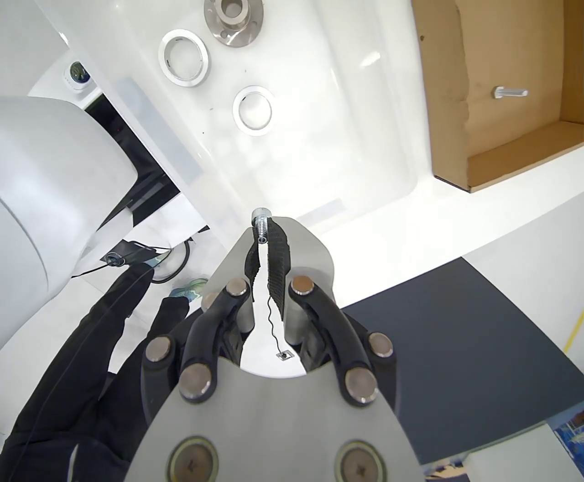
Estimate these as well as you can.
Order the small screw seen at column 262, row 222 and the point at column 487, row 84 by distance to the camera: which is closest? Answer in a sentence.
In the depth comparison of the small screw seen at column 262, row 222 and the point at column 487, row 84, the closer one is the small screw seen at column 262, row 222.
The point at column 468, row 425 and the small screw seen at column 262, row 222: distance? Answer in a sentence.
The Euclidean distance from the point at column 468, row 425 to the small screw seen at column 262, row 222 measures 88.5 centimetres.
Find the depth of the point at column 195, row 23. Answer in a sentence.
The point at column 195, row 23 appears at a camera distance of 20.2 centimetres.
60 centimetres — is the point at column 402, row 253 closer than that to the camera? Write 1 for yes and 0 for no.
1
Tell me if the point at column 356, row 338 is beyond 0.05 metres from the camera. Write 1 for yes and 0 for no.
1
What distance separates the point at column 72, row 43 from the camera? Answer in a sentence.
Looking through the camera, the point at column 72, row 43 is about 13.4 centimetres away.
